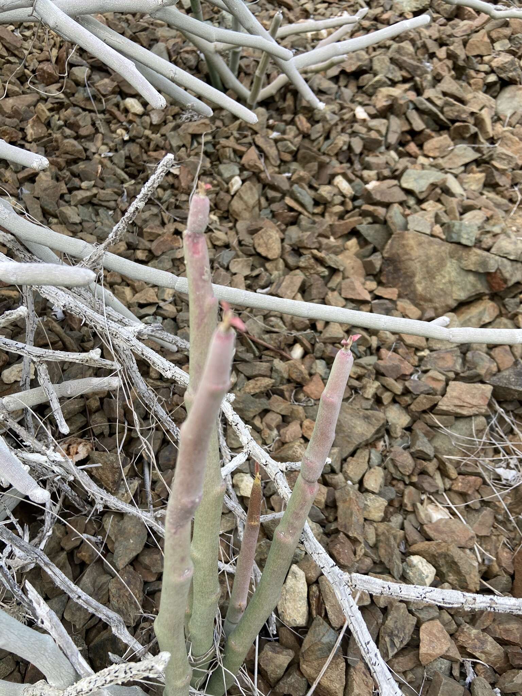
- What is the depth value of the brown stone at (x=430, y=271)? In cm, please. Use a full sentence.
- The brown stone at (x=430, y=271) has a depth from the camera of 93.7cm.
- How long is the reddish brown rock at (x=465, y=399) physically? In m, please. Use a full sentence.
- The maximum extent of the reddish brown rock at (x=465, y=399) is roughly 0.057m.
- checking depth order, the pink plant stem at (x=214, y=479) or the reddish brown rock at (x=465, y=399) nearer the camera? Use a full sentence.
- The nearer to the camera, of the pink plant stem at (x=214, y=479) and the reddish brown rock at (x=465, y=399), is the pink plant stem.
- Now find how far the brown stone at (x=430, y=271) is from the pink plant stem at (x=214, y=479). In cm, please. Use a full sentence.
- The brown stone at (x=430, y=271) lies at a distance from the pink plant stem at (x=214, y=479) of about 51.3cm.
